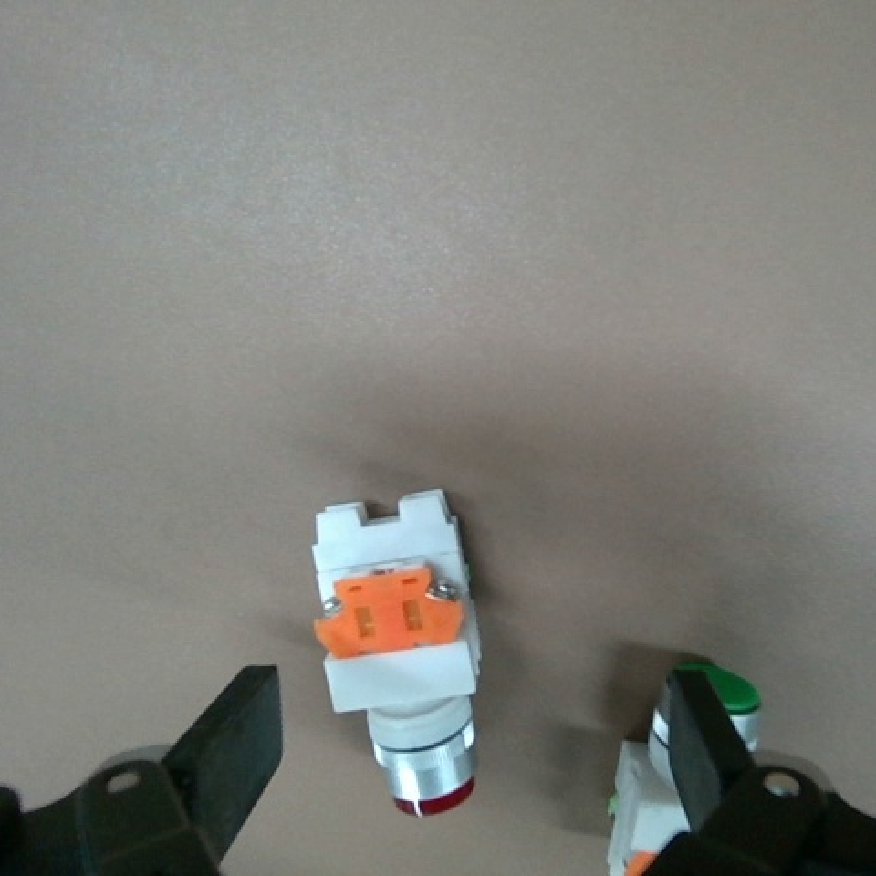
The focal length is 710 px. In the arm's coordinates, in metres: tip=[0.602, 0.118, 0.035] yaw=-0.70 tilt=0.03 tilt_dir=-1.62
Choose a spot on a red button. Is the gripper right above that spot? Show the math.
Red button: at (398, 646)
Spot straight below the gripper: (476, 686)
Offset right in the picture: about -0.019 m
Offset up in the picture: about 0.012 m
Picture right, in the arm's axes = (cos(yaw), sin(yaw)) = (cos(-0.70), sin(-0.70)) = (0.765, -0.644)
Picture up, in the arm's axes = (-sin(yaw), cos(yaw)) = (0.644, 0.765)
Move = offset right * picture right + offset up * picture up = -0.019 * (0.765, -0.644) + 0.012 * (0.644, 0.765) = (-0.007, 0.021) m
Target = tip + move = (0.602, 0.118) + (-0.007, 0.021) = (0.595, 0.139) m
Length of the move = sqrt((-0.007)^2 + 0.021^2) = 0.022 m
Lined up (within 0.02 m)? 0.022 >= 0.02, so no
